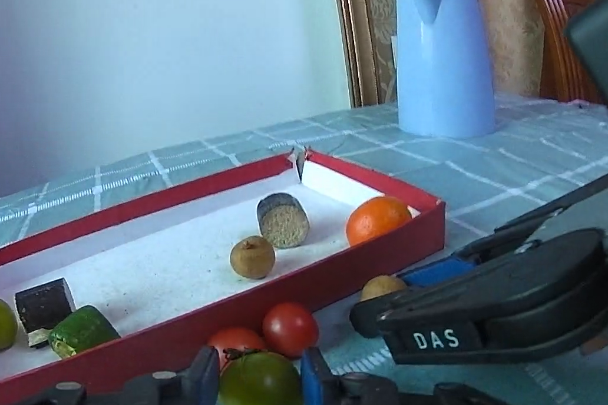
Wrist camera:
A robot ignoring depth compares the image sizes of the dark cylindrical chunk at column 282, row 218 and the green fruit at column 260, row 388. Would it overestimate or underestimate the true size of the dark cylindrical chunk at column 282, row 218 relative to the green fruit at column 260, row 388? Underestimate.
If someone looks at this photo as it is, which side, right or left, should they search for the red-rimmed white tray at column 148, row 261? Left.
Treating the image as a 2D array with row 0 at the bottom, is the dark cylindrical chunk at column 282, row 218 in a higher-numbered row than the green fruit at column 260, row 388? Yes.
